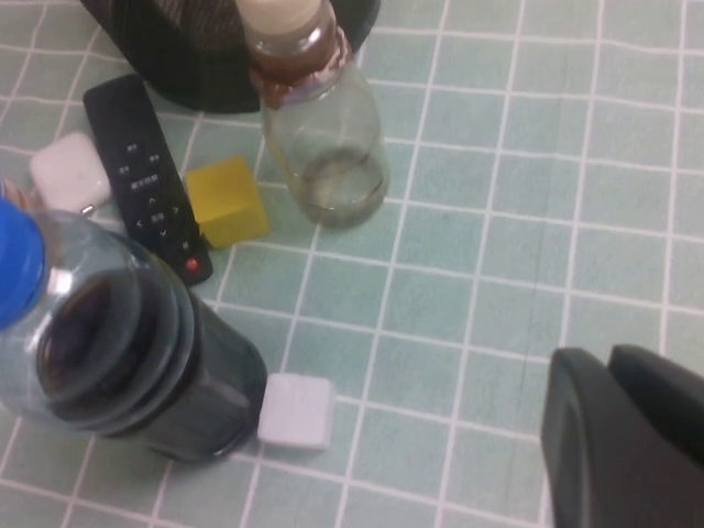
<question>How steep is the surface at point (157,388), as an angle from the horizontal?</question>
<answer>86°</answer>
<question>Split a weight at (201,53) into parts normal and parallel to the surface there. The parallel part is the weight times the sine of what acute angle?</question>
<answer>38°</answer>
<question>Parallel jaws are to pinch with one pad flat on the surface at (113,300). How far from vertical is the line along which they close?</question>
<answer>67°</answer>
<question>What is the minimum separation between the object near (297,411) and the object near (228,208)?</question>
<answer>9.3 centimetres</answer>
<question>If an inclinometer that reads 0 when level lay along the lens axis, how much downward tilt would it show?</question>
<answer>67°</answer>
